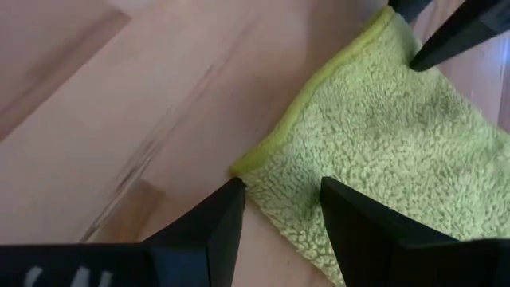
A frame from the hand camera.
[request] Estimate the camera's range to the lime green towel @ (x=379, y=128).
a: 194 millimeters
b: 136 millimeters
[reply] b: 136 millimeters
[request] Lining up with the lime green towel — what's the left/right and up/down move for the gripper?
a: left: 53 millimeters, then up: 16 millimeters
b: right: 53 millimeters, then up: 16 millimeters
[reply] b: right: 53 millimeters, then up: 16 millimeters
